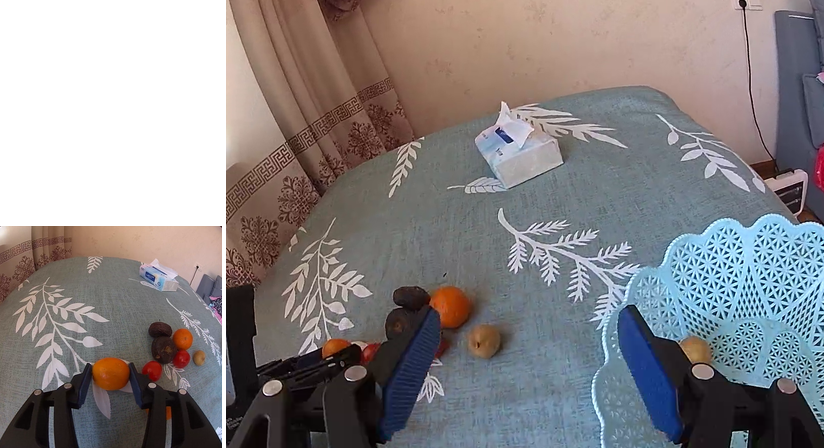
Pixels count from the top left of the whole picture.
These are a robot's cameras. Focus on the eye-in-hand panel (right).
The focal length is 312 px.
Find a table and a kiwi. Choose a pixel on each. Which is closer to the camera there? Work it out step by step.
Table: at (530, 446), depth ≈ 18.0 cm
Kiwi: at (484, 341), depth ≈ 23.7 cm
Compare the depths: 18.0 < 23.7
Answer: table
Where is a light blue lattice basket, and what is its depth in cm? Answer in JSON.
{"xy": [782, 284], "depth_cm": 17.8}
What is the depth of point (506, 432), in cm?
19.1
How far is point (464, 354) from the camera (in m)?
0.255
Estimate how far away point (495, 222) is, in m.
0.379
